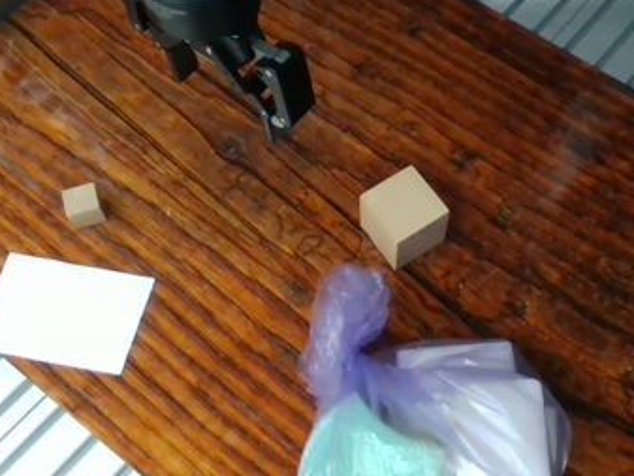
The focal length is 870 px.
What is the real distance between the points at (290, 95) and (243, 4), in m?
0.067
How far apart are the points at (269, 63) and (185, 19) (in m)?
0.057
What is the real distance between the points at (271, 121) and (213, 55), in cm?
6.9
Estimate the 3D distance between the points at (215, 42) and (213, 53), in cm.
0.8
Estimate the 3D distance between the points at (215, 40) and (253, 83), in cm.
3.8
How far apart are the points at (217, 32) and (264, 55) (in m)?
0.034
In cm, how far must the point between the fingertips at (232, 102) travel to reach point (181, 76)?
4.4
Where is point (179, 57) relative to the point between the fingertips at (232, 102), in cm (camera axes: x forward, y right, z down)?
-1.0, -3.7, -3.2
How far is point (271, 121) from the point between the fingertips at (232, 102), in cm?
5.7
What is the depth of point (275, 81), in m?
0.547
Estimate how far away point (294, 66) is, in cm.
55.3
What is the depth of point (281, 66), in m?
0.542
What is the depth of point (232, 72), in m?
0.569
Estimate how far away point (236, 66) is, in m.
0.575
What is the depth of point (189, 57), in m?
0.650
